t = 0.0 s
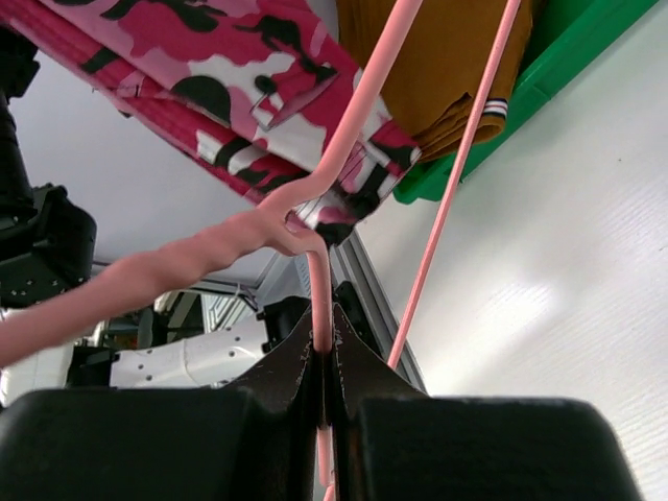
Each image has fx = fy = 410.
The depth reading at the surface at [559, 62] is 376 mm.
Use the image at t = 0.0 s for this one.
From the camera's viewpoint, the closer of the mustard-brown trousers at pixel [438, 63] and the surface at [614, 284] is the surface at [614, 284].
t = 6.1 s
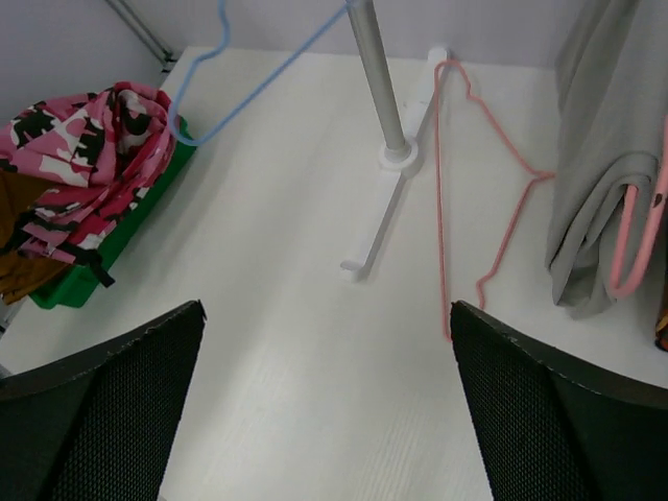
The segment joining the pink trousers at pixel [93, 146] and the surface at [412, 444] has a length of 616 mm.
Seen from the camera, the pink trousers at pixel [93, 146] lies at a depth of 627 mm.
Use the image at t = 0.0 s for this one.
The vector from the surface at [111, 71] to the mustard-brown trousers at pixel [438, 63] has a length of 343 mm.
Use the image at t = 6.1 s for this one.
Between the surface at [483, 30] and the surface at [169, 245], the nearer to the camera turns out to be the surface at [483, 30].
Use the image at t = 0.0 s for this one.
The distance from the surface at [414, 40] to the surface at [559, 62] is 176 mm.
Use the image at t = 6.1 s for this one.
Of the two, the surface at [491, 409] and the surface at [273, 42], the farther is the surface at [273, 42].
